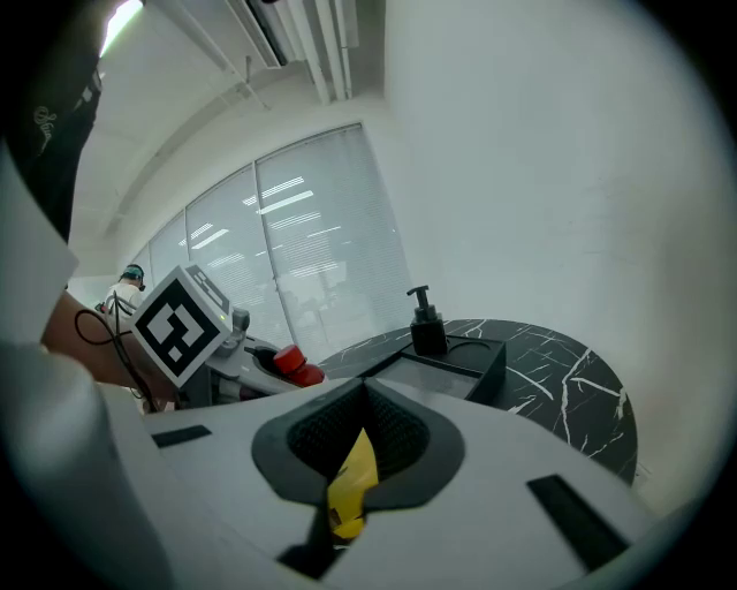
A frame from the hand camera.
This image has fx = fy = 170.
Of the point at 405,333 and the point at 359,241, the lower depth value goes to the point at 405,333.
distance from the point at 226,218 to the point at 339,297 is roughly 1.4 m
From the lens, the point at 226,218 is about 1.3 m away.
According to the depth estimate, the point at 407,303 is 1.4 m from the camera.
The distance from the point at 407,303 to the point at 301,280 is 0.9 m.
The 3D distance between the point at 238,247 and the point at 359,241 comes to 1.1 m.
